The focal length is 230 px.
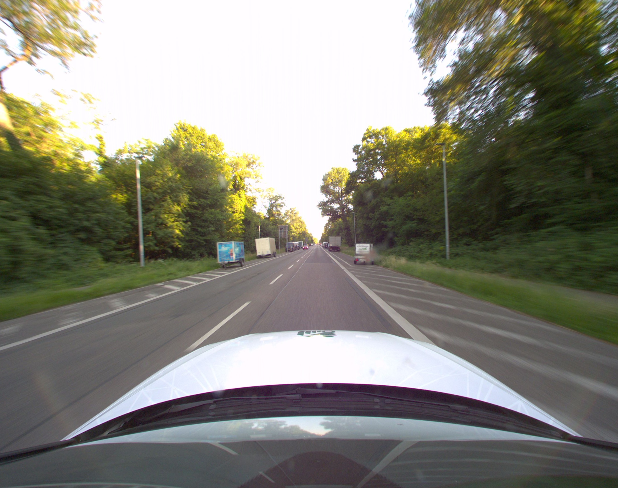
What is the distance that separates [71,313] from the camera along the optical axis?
637 cm

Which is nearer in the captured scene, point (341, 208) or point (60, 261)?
point (60, 261)

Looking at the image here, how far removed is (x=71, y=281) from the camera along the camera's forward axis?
11.7 m

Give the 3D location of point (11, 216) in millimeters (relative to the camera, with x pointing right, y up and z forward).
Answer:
(-12739, 1086, 9747)

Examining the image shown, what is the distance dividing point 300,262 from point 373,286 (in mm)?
12519

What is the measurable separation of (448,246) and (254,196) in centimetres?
3535

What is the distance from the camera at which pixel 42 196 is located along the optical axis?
12.8 m

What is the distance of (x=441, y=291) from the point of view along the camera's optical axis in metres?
7.45

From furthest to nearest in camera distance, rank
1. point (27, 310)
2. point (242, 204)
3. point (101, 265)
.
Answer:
point (242, 204) → point (101, 265) → point (27, 310)

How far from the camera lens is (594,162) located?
37.6 ft

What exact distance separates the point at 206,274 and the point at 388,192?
25.0m

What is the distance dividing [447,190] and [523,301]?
17.0m

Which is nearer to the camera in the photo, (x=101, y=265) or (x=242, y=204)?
(x=101, y=265)

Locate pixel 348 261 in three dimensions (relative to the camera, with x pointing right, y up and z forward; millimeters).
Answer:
(3169, -1654, 20841)

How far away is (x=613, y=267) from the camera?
23.8ft

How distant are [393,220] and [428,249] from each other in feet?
28.3

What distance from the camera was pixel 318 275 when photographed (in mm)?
11702

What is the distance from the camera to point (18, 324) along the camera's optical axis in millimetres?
5578

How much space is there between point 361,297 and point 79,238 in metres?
19.1

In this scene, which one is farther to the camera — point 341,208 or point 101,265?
point 341,208

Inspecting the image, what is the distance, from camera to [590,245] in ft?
26.1

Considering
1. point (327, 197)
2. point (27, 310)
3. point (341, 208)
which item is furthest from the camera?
point (327, 197)

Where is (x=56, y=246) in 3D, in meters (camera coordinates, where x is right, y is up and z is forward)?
(-15.10, -0.19, 13.61)
